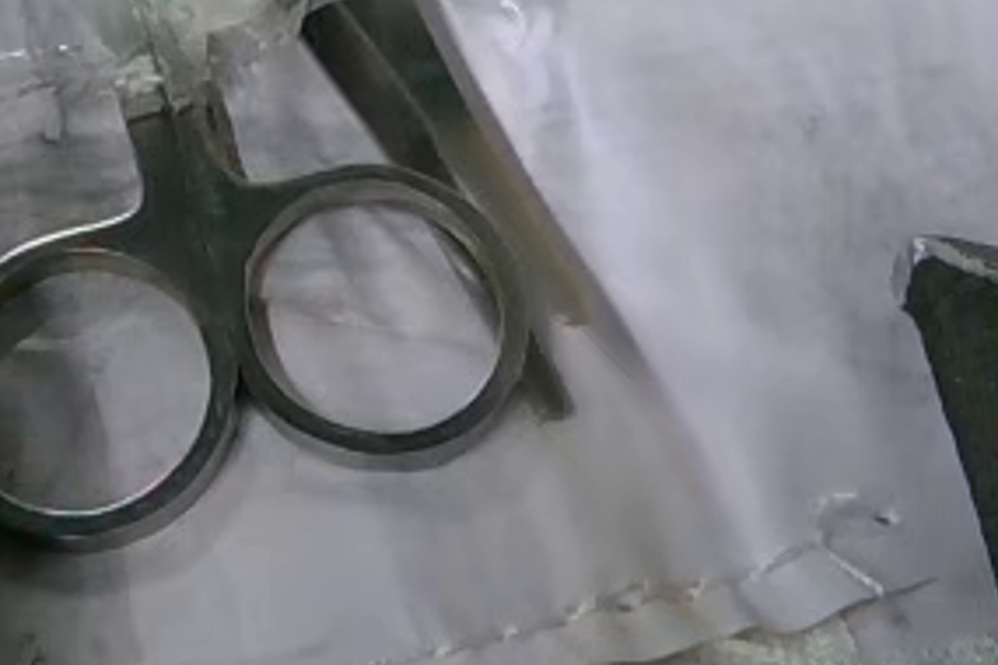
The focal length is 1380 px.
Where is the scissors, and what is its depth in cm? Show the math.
Position in the image: (201, 239)
Opposite edges: (56, 231), (493, 420)
Size in pixels = √((493 - 56)² + (420 - 231)²) = 476 px
Actual size ≈ 3.5 cm
Depth = focal length · actual size / size in pixels = 1380 · 3.5 / 476 = 10.1 cm
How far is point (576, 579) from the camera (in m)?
0.084
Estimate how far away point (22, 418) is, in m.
0.095
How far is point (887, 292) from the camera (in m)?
0.097
